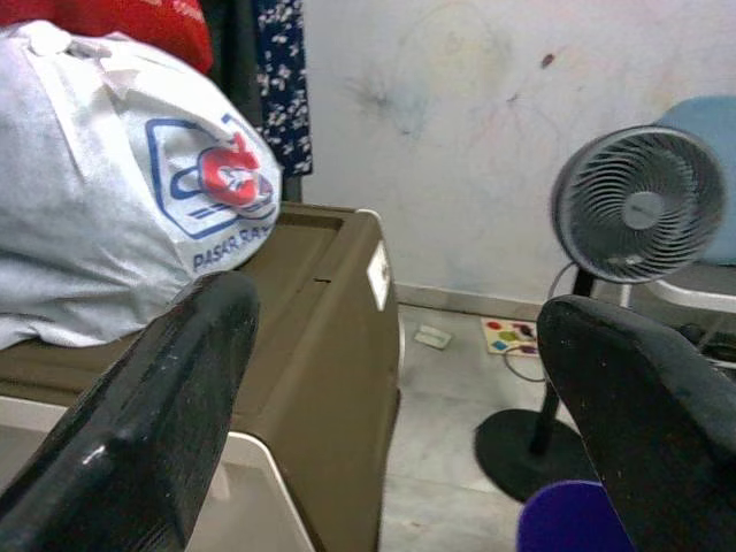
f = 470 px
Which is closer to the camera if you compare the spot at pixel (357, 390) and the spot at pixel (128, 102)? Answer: the spot at pixel (128, 102)
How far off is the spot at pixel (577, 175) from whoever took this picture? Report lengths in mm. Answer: 739 mm
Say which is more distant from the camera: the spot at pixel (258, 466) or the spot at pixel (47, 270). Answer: the spot at pixel (47, 270)
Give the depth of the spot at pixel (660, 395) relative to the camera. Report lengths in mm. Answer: 65 mm
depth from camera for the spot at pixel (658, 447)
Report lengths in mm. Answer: 65 mm
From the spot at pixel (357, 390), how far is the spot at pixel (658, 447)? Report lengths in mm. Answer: 349 mm
